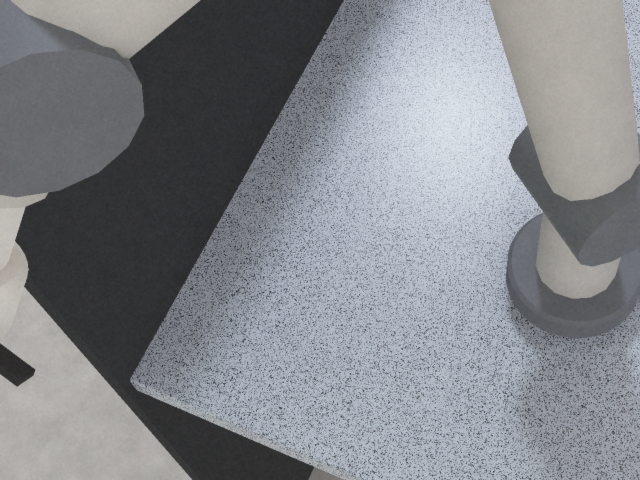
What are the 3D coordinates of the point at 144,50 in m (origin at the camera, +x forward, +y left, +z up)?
(0.823, 0.143, 0.154)

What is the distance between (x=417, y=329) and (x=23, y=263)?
1.605ft

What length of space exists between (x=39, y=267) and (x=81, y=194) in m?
0.067

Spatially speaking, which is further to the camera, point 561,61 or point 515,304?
point 515,304

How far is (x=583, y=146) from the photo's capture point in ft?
2.285

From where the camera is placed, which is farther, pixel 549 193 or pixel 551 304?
pixel 551 304

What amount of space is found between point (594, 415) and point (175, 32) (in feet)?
1.666

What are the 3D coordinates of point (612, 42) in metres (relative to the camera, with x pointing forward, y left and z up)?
(0.601, -0.174, 0.117)

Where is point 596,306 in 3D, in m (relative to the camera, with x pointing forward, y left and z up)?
(0.939, -0.257, -0.062)

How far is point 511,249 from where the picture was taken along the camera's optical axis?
979 mm

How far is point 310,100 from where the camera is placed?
44.66 inches

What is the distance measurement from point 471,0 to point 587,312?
42.5cm

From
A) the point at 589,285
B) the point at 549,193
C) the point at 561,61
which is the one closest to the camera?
the point at 561,61

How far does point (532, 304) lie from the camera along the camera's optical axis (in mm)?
948

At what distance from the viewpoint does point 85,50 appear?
0.451 m

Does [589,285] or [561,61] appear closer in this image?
[561,61]

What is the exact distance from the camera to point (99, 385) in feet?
6.406

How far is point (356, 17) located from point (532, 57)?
23.94 inches

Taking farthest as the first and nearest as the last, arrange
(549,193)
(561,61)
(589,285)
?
(589,285), (549,193), (561,61)

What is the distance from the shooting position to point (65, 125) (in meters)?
0.483

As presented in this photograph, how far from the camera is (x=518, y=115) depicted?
109.1 centimetres

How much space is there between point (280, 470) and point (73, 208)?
919 mm

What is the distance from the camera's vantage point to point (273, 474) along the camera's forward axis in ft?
5.222
